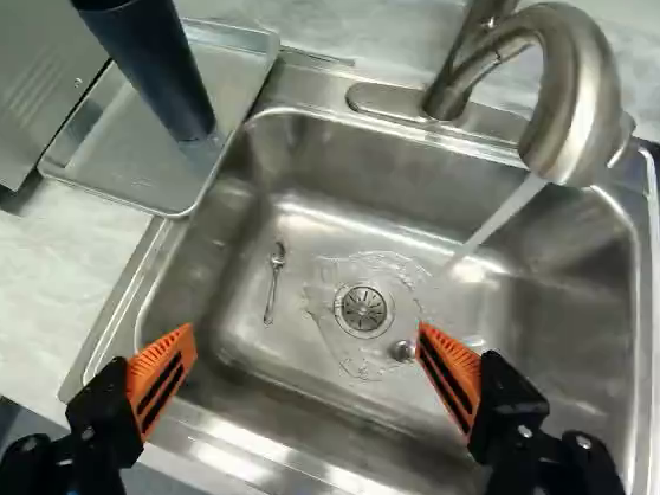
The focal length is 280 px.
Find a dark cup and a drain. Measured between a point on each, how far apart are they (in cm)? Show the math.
Dark cup: at (167, 70), depth ≈ 29.8 cm
Drain: at (361, 312), depth ≈ 54.2 cm
Gap across the image ≈ 39.0 cm
Depth gap = 54.2 − 29.8 = 24.4 cm
Straight-line distance = √(gap across the image² + depth gap²) = √(39.0² + 24.4²) = 46.0 cm
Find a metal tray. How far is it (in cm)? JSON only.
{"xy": [111, 149], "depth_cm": 38.6}
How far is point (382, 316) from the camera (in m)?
0.535
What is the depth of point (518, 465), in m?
0.093
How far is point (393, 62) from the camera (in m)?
0.421
